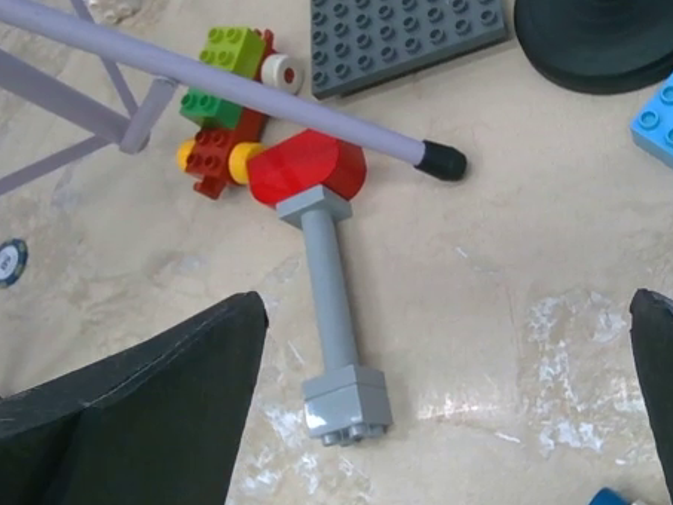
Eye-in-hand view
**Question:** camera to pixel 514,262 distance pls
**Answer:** 0.326 meters.

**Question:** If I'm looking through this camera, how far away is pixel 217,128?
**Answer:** 0.429 meters.

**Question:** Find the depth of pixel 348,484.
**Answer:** 0.344 meters.

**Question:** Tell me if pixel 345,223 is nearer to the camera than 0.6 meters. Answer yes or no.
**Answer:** Yes.

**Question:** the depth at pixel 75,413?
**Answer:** 0.086 meters.

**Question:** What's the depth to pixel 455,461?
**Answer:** 0.316 meters.

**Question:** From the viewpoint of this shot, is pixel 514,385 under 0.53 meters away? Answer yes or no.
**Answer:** Yes.

